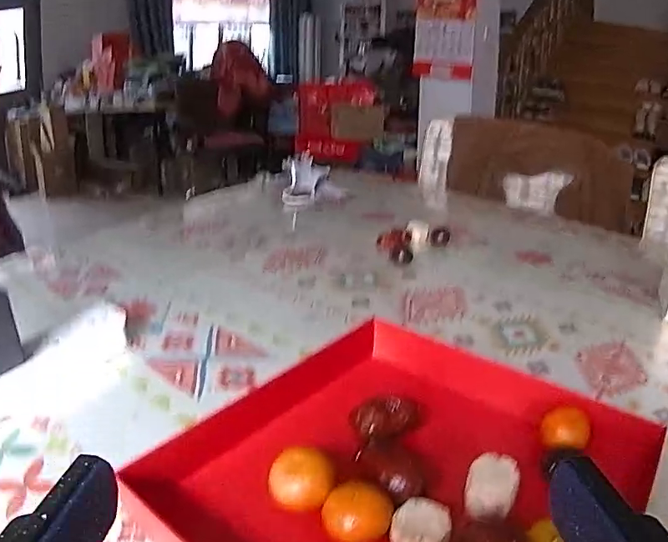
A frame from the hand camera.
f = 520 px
Prompt: Determine whether pixel (x=482, y=85) or pixel (x=483, y=541) is closer to the camera.
Response: pixel (x=483, y=541)

Prompt: depth from camera for pixel (x=172, y=12)
Roughly is fine.
Response: approx. 18 feet

Prompt: How far does pixel (x=263, y=235) lie from the point of view of this shot? Roughly is fine.
Response: approx. 2 feet

Prompt: the depth at pixel (x=139, y=185)? Roughly is fine.
Response: approx. 13 feet

Prompt: What's the depth of pixel (x=188, y=158) in this frame? Roughly is fine.
Response: approx. 11 feet

Prompt: is pixel (x=654, y=474) closer than 0.58 feet to the camera
(yes/no)
Response: no

